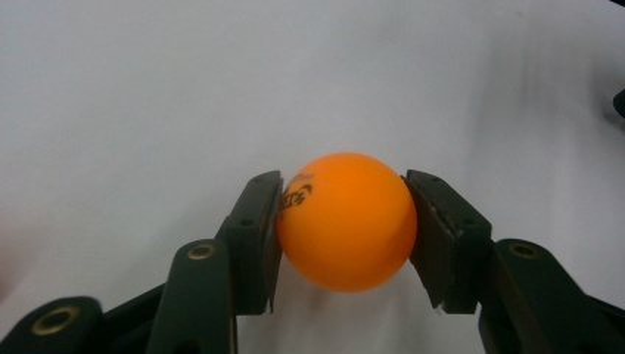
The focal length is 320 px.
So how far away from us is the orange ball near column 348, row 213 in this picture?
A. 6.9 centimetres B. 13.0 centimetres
A
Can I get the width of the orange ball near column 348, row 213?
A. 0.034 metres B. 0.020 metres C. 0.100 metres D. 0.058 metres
A
